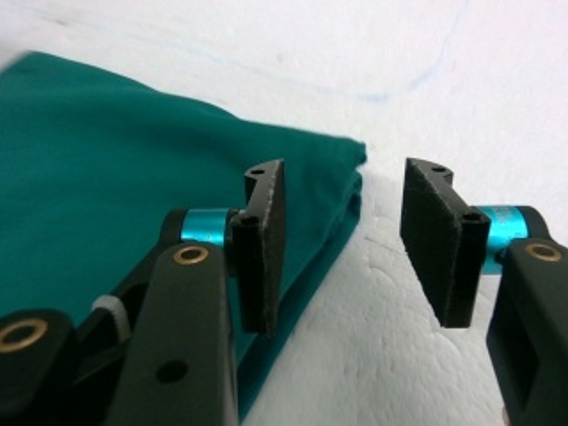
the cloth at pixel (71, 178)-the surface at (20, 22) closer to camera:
the cloth at pixel (71, 178)
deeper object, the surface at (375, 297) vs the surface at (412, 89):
the surface at (412, 89)
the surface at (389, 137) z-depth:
16.5 centimetres
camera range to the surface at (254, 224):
8.2 centimetres
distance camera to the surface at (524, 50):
17.5 centimetres
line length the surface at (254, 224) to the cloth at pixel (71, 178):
13.1 centimetres
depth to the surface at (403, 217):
11.7 centimetres
